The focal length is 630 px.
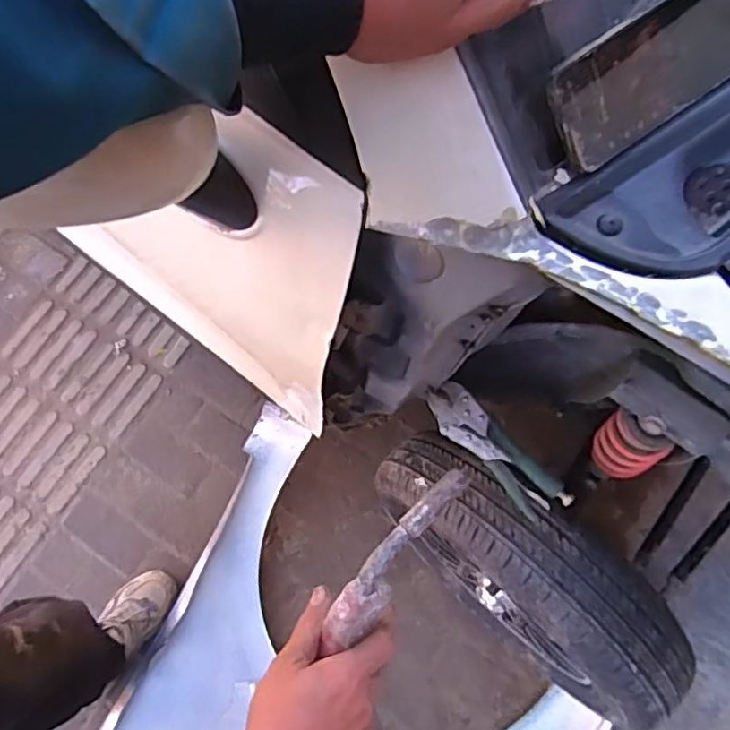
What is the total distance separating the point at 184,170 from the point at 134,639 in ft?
3.535

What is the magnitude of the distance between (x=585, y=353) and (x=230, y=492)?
787mm

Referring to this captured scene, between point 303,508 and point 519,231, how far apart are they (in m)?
1.002

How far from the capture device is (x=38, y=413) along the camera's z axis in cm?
139.1

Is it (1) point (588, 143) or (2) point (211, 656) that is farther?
(2) point (211, 656)

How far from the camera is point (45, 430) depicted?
138.1cm

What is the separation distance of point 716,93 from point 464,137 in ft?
0.664

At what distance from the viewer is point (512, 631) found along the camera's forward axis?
1189 millimetres

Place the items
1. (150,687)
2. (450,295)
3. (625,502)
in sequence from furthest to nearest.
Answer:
1. (625,502)
2. (150,687)
3. (450,295)

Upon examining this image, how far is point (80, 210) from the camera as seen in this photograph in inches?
14.98

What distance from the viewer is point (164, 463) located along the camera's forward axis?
4.497 ft

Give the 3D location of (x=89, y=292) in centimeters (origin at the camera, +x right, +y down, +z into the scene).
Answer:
(-67.8, -18.0, 147.6)

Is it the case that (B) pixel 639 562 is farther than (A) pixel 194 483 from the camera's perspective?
No

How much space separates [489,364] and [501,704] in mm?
660

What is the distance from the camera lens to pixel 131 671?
1.191m

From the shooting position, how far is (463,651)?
1.257 meters

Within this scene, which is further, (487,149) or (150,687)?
(150,687)

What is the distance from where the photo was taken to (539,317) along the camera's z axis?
91.7 centimetres

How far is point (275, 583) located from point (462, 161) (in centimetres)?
106.0

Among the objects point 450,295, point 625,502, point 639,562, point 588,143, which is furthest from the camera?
point 625,502

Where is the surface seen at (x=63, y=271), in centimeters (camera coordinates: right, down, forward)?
(-74.8, -23.2, 148.1)

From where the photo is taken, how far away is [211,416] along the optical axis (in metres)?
1.393

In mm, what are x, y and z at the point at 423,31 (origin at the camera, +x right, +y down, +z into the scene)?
(31, -185, 348)
